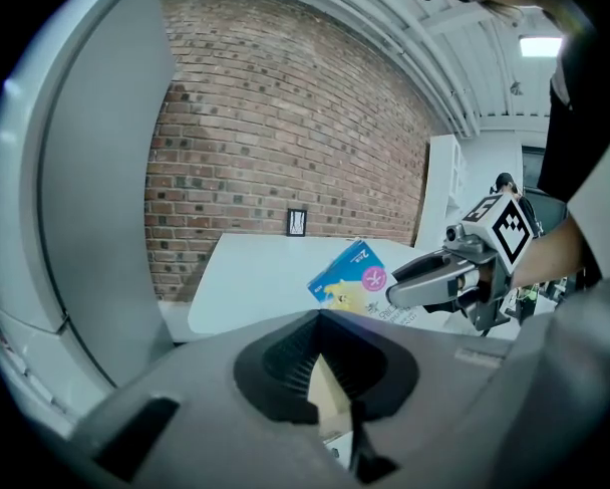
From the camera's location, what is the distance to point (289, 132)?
67.6 cm

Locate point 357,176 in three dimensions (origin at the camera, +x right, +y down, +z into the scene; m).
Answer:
(0.354, -0.463, 0.928)

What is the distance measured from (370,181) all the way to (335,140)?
0.40 metres

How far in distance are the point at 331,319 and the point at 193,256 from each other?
81.4 centimetres

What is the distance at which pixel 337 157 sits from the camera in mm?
828

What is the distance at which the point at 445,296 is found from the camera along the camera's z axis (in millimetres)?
119

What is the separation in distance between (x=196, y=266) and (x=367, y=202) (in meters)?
1.16

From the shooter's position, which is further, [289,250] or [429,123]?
[429,123]

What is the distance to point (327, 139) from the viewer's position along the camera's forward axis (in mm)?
766

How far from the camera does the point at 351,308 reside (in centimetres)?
16.5

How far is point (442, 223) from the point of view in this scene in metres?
1.12

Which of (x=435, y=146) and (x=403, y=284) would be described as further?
(x=435, y=146)

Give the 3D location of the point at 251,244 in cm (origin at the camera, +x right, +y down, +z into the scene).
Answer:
(-22.2, 0.1, 60.9)

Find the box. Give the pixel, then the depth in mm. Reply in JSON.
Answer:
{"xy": [353, 279], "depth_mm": 166}

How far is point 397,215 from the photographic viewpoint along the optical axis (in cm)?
122.7

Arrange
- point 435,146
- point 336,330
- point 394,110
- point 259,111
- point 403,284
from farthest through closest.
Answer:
point 435,146
point 394,110
point 259,111
point 403,284
point 336,330

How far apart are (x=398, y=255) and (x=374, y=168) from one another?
0.67 m

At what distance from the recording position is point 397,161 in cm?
104.6
